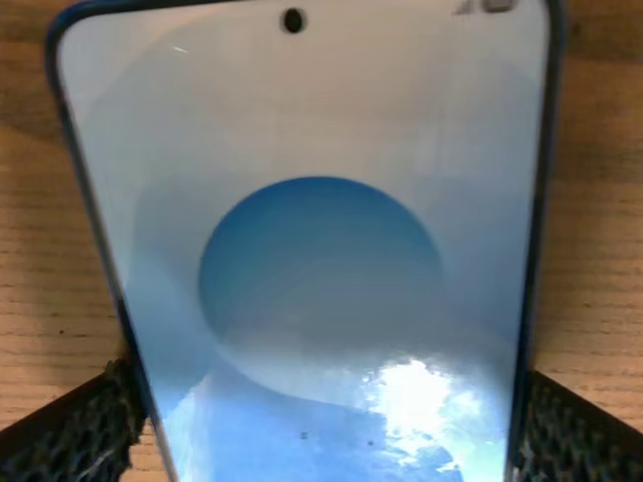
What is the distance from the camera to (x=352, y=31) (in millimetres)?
65

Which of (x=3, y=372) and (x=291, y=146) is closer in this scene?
(x=291, y=146)

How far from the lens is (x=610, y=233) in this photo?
0.08 meters

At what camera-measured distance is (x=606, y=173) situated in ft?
0.26

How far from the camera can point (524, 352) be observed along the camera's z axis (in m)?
0.09

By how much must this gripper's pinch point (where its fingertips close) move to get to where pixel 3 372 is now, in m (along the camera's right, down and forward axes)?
(-0.071, -0.004, 0.002)

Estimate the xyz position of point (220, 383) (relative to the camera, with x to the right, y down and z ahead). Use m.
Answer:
(-0.020, 0.028, 0.087)

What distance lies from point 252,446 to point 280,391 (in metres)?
0.02

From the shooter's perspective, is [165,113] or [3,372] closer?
[165,113]

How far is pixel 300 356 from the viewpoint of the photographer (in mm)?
84

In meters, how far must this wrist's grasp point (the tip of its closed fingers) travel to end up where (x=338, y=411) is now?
0.009

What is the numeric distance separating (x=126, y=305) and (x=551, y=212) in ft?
0.27

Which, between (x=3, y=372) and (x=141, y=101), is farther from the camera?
(x=3, y=372)

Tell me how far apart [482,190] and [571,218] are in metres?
0.02

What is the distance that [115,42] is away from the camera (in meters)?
0.07

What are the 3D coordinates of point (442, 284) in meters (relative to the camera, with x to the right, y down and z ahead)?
(0.022, 0.008, 0.078)

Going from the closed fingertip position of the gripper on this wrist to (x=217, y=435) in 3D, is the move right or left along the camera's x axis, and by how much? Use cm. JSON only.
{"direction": "left", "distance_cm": 2.2}

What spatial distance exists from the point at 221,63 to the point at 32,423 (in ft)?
0.21

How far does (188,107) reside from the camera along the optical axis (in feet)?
0.23

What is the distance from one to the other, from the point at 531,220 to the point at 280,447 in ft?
0.22

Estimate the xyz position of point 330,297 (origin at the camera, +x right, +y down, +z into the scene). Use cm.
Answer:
(0.2, 1.0, 7.9)

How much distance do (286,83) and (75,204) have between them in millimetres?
47

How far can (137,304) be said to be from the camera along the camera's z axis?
0.08m

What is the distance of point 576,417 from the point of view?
73 millimetres
